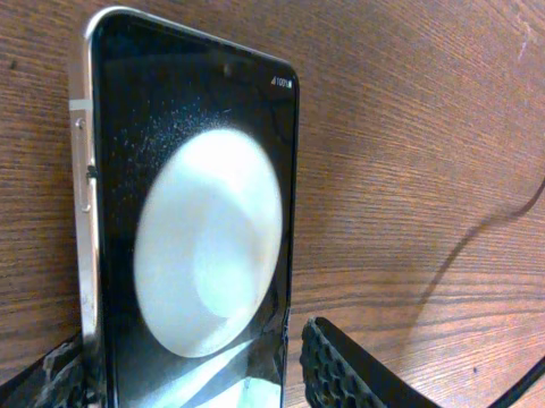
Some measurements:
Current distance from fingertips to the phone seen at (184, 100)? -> 2.3 in
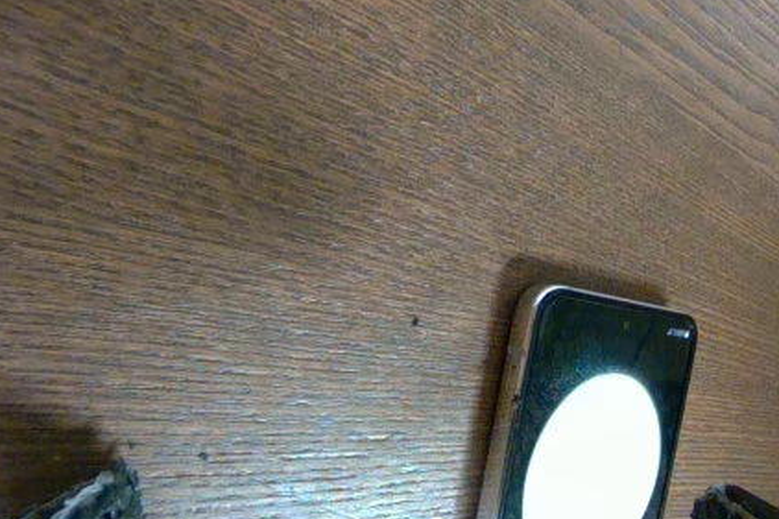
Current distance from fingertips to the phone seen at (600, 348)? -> 3.0 in
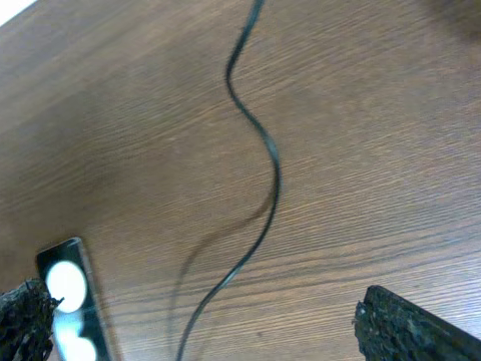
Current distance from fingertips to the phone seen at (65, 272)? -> 12.5 in
